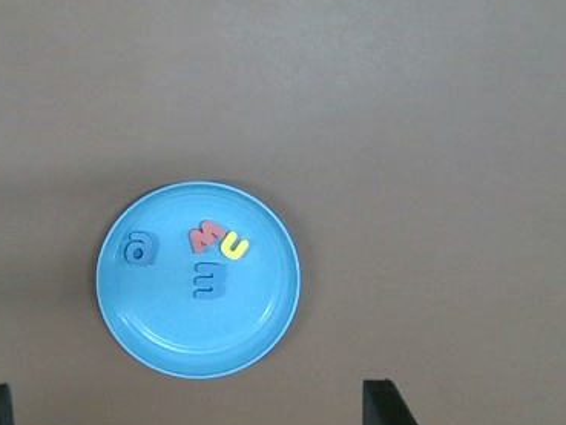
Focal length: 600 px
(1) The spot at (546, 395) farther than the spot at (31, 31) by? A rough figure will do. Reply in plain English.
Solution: The spot at (546, 395) sits 124 millimeters further back.
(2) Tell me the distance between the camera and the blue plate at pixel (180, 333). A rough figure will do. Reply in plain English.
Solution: It's about 600 millimeters away.
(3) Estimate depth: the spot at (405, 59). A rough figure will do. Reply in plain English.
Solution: About 578 millimeters from the camera.
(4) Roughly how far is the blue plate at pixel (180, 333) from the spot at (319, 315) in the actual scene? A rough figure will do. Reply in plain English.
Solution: Estimated: 143 millimeters.
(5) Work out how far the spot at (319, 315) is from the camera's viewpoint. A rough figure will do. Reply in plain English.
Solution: It's roughly 619 millimeters from the lens.
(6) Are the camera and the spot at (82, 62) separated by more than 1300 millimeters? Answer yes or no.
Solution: No
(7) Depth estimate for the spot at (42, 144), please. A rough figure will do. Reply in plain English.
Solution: 557 millimeters or so.
